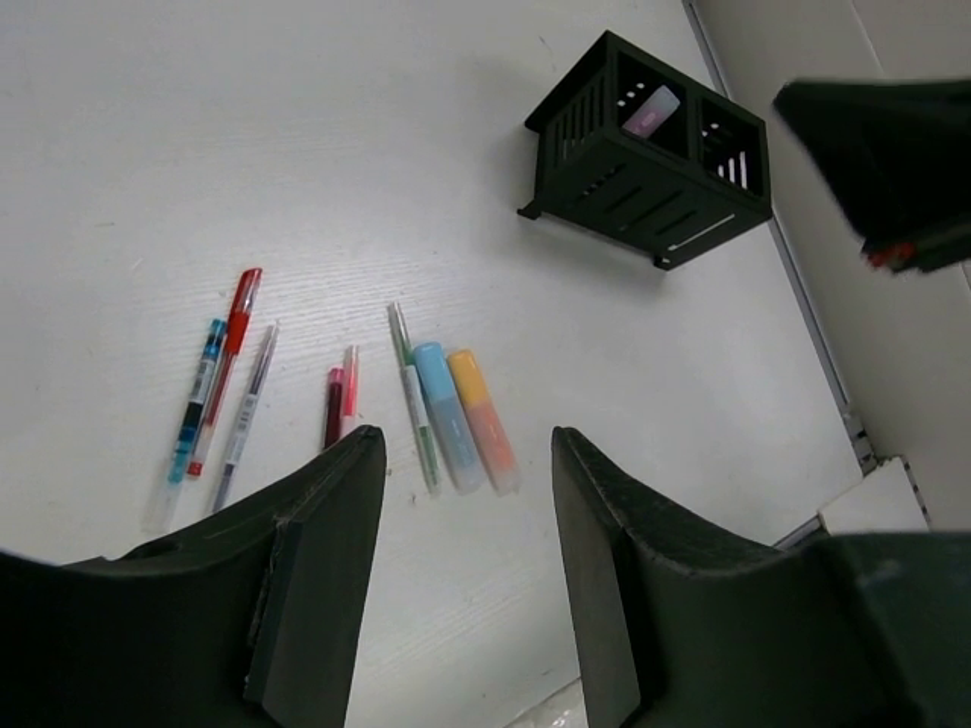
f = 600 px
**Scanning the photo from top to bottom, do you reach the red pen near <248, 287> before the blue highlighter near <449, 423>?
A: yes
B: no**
A

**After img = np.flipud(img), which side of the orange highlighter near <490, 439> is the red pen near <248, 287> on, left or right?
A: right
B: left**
B

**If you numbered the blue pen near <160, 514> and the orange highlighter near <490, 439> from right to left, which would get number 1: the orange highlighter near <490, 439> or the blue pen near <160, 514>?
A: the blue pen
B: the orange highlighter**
B

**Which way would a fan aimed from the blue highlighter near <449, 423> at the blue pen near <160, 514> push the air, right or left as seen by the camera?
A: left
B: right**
A

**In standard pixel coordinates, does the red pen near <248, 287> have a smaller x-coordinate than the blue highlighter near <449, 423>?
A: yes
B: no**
A

